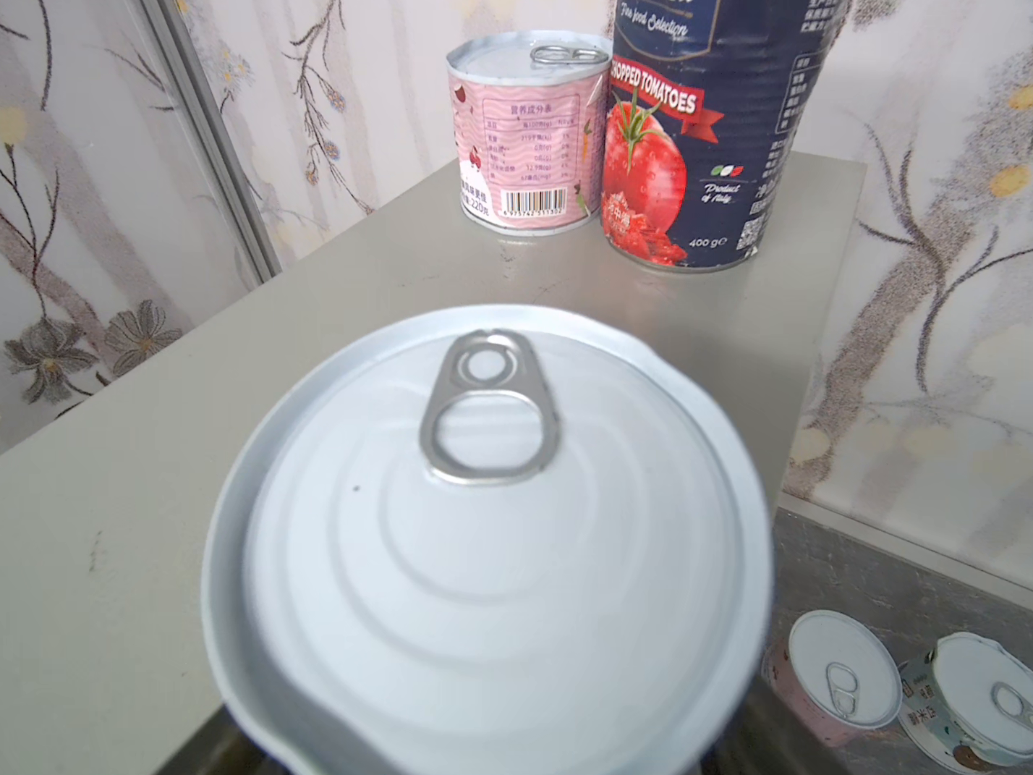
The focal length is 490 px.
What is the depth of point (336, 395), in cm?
10.2
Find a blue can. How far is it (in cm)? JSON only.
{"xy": [725, 31], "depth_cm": 15.0}
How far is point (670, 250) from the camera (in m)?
0.201
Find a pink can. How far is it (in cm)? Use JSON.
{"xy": [528, 79], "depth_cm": 19.0}
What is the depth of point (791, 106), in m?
0.166
